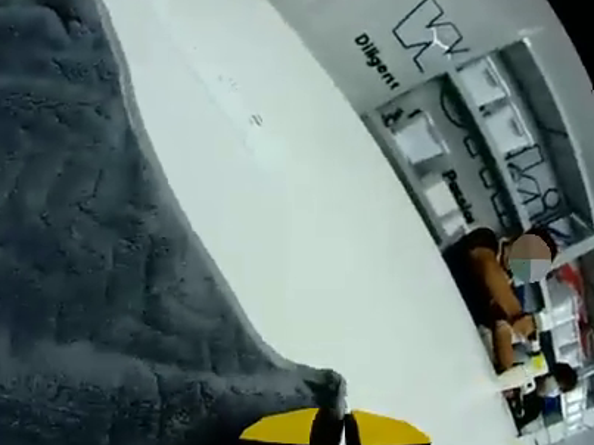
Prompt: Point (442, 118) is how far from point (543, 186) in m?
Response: About 1.07 m

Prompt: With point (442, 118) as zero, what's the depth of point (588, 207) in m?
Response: About -0.69 m

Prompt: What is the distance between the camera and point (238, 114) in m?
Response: About 0.23 m

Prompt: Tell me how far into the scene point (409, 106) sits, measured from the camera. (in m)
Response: About 2.21 m

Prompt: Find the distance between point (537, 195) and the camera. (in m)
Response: About 2.10 m

